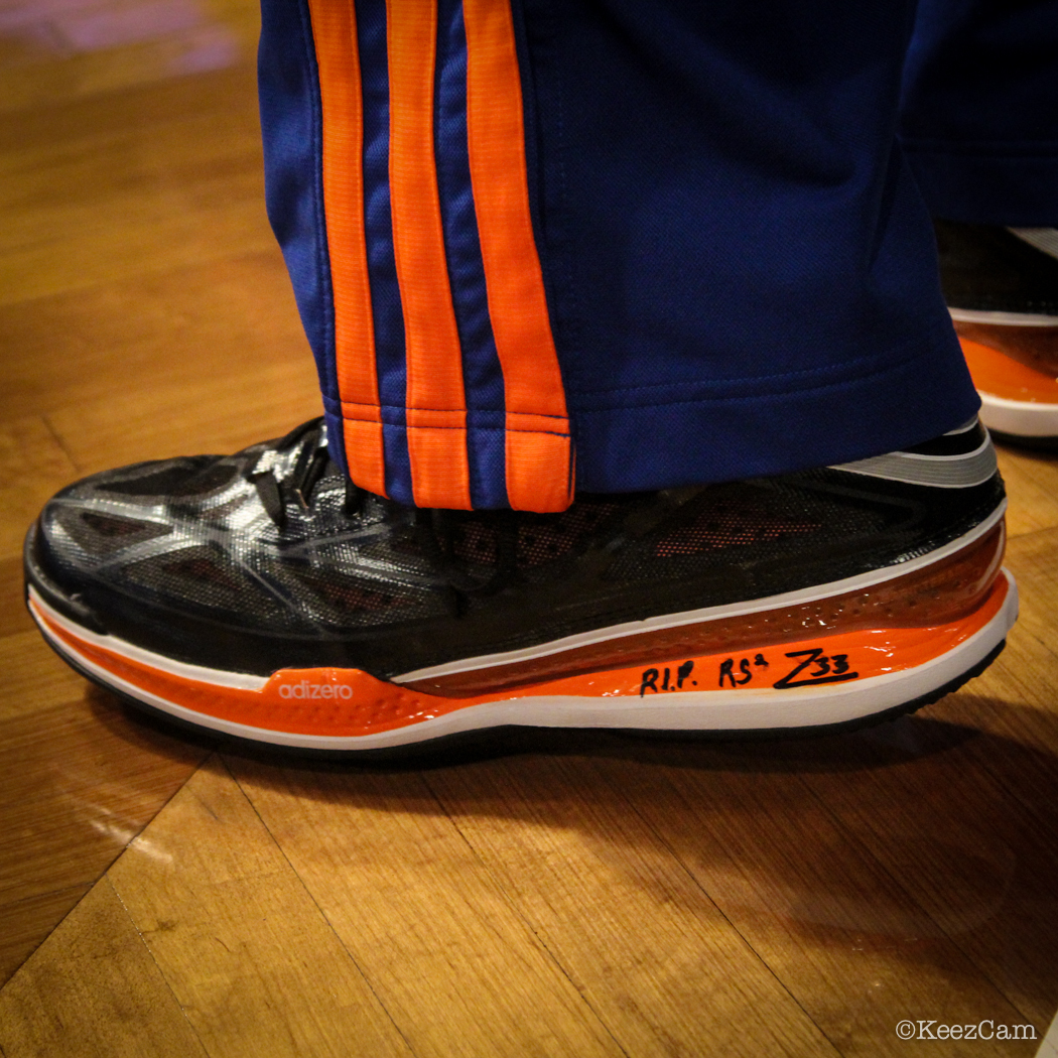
distance camera to the black and orange sneaker @ (522,599)	51.9 cm.
measured distance the black shoe upper @ (441,570) to the white outsole @ (593,710)	6.9 cm.
3D dist the shoe sole @ (561,702) to the black and orange sneaker @ (522,599)	4.0 cm.
camera depth of the shoe sole @ (561,702)	53.3 cm.
